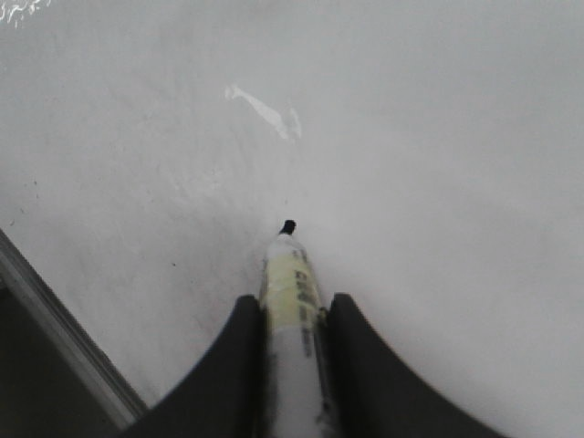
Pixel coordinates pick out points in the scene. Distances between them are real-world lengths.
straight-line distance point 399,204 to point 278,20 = 8.7 cm
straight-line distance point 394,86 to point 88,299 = 17.8 cm
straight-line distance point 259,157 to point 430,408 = 13.0 cm
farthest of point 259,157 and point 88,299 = point 88,299
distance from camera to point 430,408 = 6.9 cm
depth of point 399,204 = 15.9 cm
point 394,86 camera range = 15.9 cm
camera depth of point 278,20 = 17.8 cm
